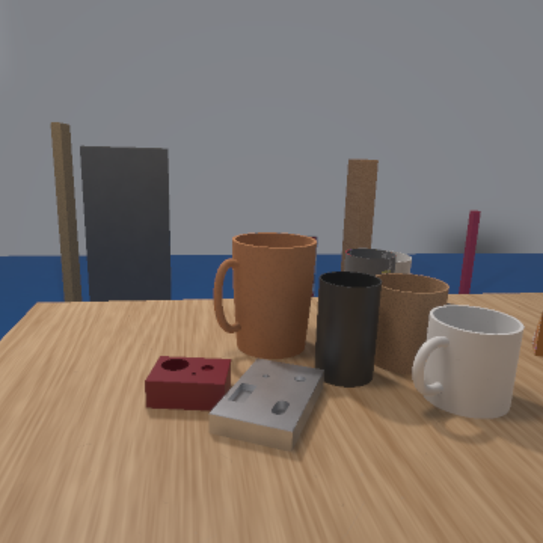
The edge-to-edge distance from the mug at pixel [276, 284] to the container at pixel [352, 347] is 27mm.
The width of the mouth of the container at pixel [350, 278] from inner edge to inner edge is 61mm.
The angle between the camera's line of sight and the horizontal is 14°.
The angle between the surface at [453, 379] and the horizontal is 90°.
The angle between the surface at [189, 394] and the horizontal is 90°.
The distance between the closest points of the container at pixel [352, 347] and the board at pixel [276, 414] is 8mm.
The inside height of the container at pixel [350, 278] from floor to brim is 101mm.
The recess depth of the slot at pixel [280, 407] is 8mm.
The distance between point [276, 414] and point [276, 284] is 152mm.
